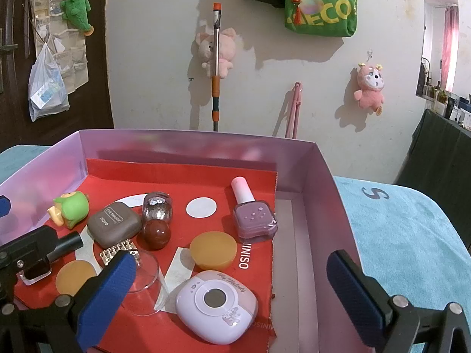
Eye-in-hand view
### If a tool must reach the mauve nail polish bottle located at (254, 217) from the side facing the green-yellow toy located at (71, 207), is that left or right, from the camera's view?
left

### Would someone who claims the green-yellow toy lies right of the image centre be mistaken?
yes

